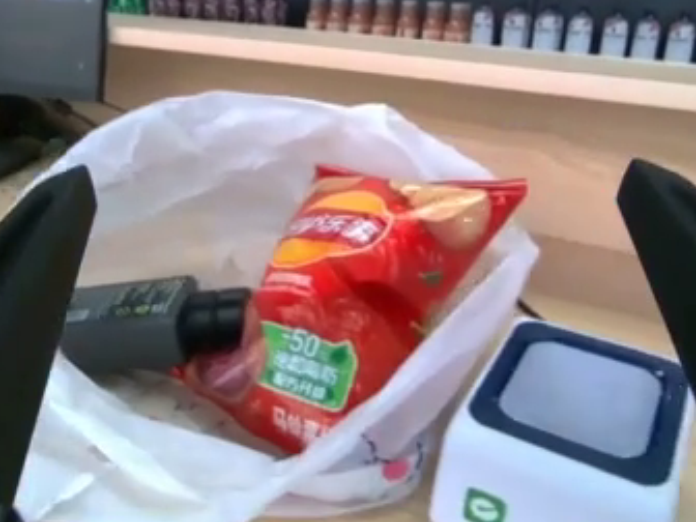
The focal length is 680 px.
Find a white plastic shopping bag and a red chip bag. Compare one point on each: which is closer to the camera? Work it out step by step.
White plastic shopping bag: at (150, 460), depth: about 30.9 cm
Red chip bag: at (365, 307), depth: about 36.2 cm
Depths: 30.9 < 36.2
Closer: white plastic shopping bag
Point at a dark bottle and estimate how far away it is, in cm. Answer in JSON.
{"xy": [139, 322], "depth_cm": 39.5}
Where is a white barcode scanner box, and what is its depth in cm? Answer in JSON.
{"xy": [562, 442], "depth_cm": 29.1}
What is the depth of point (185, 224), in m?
0.513
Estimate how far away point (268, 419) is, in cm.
34.7
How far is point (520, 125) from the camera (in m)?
0.626
